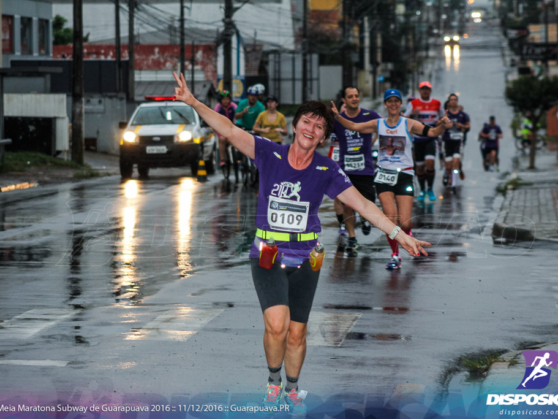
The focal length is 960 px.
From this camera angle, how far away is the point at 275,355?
220 inches

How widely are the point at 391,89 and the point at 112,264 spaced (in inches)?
155

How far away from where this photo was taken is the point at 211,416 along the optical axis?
5.36m

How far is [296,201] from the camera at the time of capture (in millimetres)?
5691

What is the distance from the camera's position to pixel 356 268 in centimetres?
1119

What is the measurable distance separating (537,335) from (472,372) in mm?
1361

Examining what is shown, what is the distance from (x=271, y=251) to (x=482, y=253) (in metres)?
7.50

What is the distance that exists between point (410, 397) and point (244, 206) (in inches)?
465

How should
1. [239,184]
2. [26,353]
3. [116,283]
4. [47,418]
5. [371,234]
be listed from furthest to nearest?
1. [239,184]
2. [371,234]
3. [116,283]
4. [26,353]
5. [47,418]

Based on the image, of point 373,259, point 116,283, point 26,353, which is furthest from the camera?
point 373,259

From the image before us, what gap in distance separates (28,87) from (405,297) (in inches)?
1428

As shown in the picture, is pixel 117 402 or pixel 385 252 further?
pixel 385 252

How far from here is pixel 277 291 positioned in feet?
18.3

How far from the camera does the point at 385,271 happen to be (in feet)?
36.1

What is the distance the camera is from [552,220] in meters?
15.3

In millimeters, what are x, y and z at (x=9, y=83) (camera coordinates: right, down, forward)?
(-12136, -5655, 43280)

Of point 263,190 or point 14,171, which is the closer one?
point 263,190

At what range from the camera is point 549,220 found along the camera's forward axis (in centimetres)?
1528

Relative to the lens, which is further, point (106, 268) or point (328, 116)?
point (106, 268)

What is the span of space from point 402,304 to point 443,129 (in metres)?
2.40

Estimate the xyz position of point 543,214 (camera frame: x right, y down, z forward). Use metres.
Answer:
(4.48, 0.08, 16.15)

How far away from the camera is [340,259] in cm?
1191

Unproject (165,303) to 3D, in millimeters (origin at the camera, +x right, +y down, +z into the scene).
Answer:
(-1053, 871, 8912)
